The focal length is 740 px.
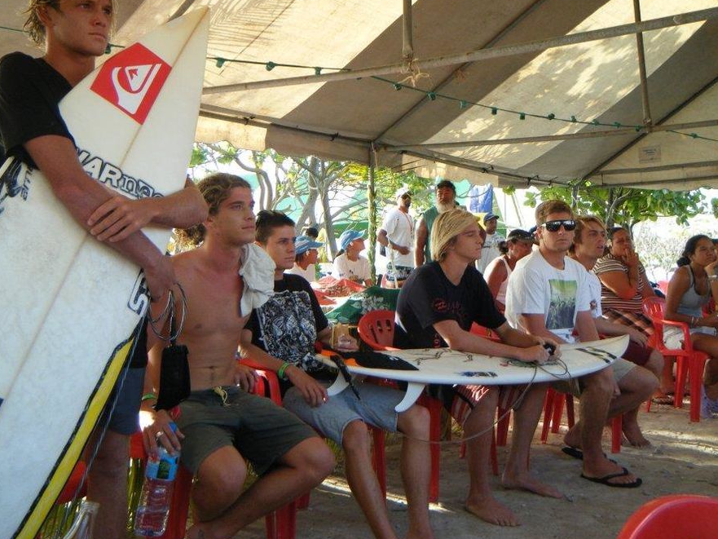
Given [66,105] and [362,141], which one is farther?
[362,141]

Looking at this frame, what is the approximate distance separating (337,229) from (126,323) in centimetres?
2872

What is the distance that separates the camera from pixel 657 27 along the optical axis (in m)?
4.47

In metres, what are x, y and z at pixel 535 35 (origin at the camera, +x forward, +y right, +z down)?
(6.81, 1.62, -2.15)

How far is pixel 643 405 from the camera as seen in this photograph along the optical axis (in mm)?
6051

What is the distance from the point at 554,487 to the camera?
12.9 feet

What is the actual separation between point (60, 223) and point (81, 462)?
79 cm

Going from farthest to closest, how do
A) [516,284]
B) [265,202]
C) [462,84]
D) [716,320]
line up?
[265,202], [462,84], [716,320], [516,284]

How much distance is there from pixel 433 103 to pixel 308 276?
295cm

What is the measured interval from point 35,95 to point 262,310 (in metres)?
1.68

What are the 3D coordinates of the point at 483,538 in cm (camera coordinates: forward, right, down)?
(320, 54, 117)

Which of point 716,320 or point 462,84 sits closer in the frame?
point 716,320

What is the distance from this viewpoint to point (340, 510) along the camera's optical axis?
3.52m

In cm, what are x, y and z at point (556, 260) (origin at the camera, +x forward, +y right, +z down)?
(434, 116, -5)

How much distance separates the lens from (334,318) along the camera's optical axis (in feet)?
18.0

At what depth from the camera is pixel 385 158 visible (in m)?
7.46

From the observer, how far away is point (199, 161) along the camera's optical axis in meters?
19.5

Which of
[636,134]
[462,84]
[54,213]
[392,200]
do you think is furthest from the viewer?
[392,200]

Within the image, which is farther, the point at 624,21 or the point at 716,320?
the point at 624,21

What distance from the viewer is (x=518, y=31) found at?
21.6 ft

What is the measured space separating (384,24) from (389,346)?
8.57 feet

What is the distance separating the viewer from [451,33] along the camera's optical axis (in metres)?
6.18

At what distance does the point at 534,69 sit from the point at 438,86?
3.79 feet
